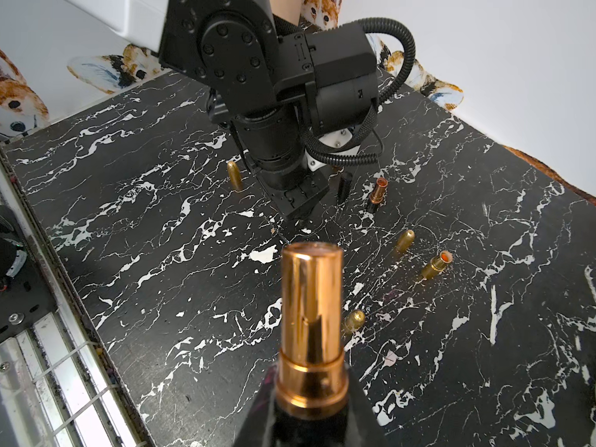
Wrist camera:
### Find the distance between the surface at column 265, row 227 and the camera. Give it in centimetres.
It's 41.5 cm away.

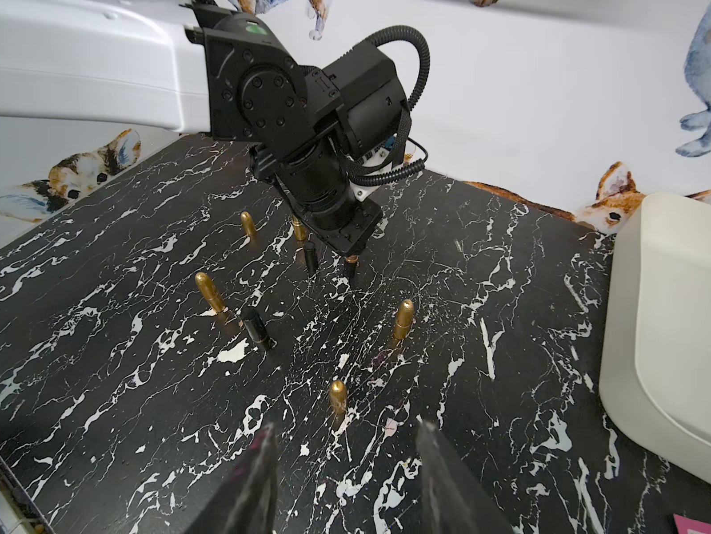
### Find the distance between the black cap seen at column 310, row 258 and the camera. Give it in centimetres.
It's 45.7 cm away.

